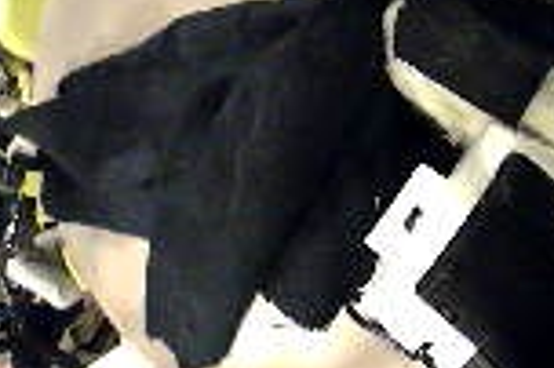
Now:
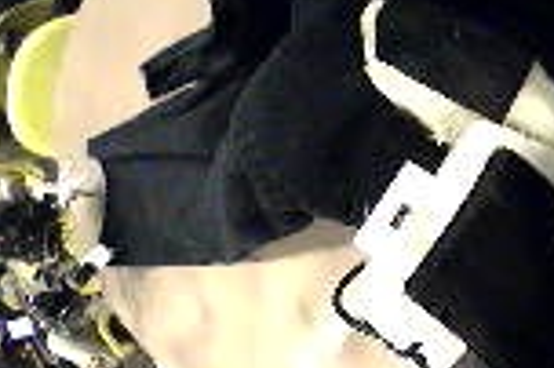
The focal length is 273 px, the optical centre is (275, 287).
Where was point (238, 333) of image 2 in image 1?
[238, 354]
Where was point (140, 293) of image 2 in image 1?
[111, 261]
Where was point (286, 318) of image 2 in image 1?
[311, 363]
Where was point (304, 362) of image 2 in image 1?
out of view
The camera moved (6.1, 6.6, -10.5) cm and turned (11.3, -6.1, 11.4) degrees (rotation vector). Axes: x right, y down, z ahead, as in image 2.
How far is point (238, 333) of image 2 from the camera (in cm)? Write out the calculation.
In image 1: (238, 354)
Lens distortion: small
With the camera's turn undone = (238, 354) rotated by (-11.3, 6.1, -11.4) degrees = (286, 417)
Parallax in y = 417 - 333 = 84 px
Pixels from centre = 417 - 287 = 130 px
Depth = (focal length · move down - pixels from centre · move ahead) / parallax = (273 · 6.6 - 130 · (-10.5)) / 84 = (1801.8 - (-1365)) / 84 = 3166.8 / 84 = 37.7 cm
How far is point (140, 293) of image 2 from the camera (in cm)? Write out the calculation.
In image 1: (111, 261)
Lens distortion: too large to triangulate
Estimated depth ≈ 47.7 cm
